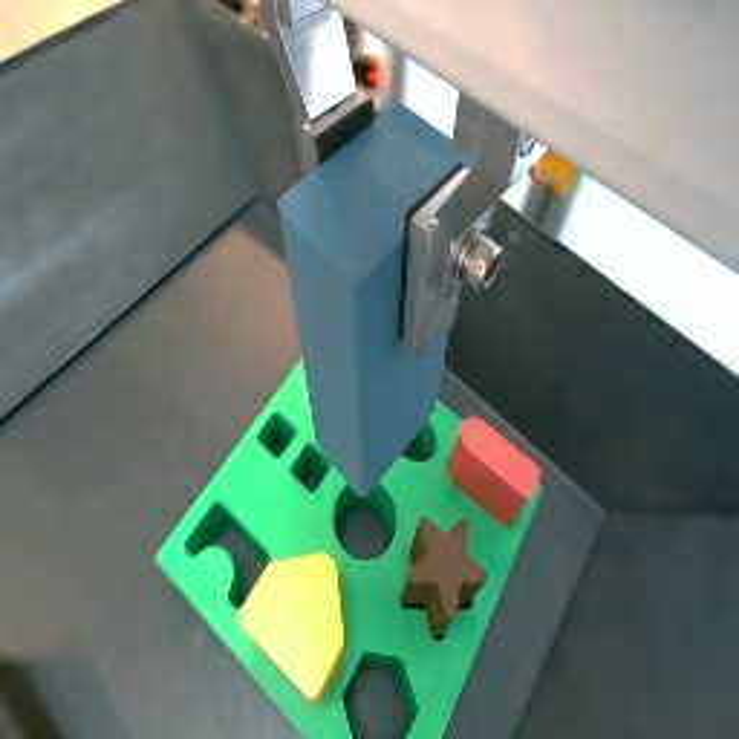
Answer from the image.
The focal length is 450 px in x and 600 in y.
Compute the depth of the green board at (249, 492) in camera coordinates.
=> Approx. 37.6 centimetres
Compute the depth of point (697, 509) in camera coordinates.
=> Approx. 37.6 centimetres
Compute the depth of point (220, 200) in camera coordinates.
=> Approx. 56.4 centimetres
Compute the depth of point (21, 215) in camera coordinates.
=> Approx. 44.7 centimetres
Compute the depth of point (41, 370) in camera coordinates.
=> Approx. 46.0 centimetres
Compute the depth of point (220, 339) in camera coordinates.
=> Approx. 49.9 centimetres
